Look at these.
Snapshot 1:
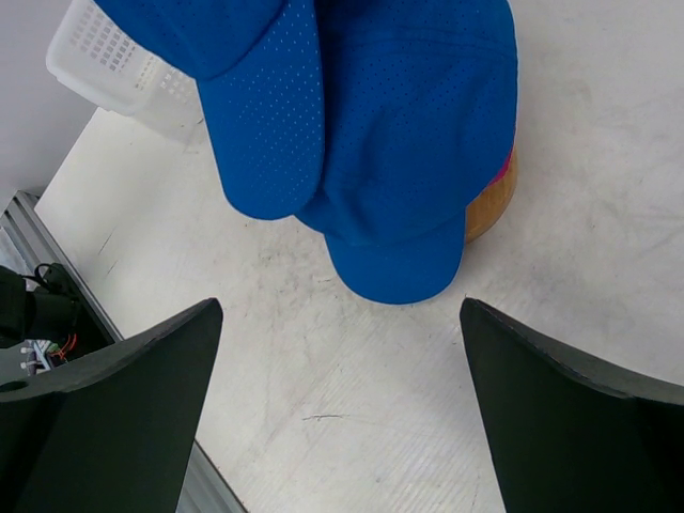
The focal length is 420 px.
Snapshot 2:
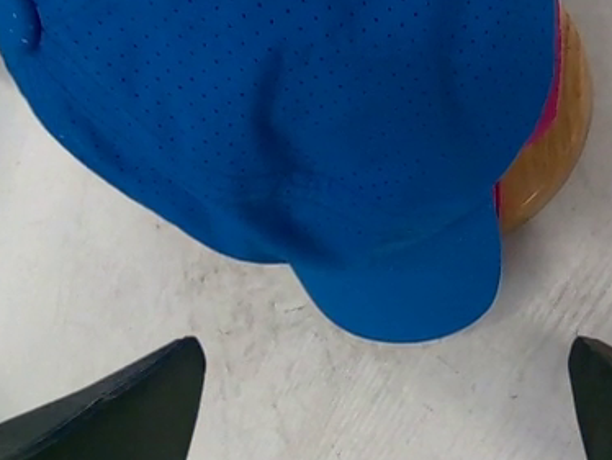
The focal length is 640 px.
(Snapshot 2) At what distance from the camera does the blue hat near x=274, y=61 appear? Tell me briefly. 15.3 centimetres.
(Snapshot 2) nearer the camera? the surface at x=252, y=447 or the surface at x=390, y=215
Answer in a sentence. The surface at x=390, y=215 is the nearer one.
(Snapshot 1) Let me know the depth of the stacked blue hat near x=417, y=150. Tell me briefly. Roughly 20.8 centimetres.
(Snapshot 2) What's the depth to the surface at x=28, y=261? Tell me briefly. Roughly 53.6 centimetres from the viewpoint.
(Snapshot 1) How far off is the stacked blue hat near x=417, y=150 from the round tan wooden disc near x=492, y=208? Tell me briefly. Estimated: 17.2 centimetres.
